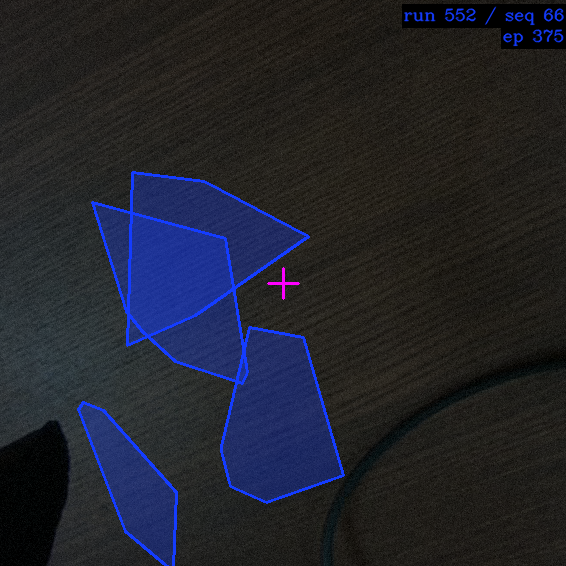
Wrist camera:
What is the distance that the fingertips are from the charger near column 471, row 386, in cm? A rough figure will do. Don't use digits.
eleven centimetres
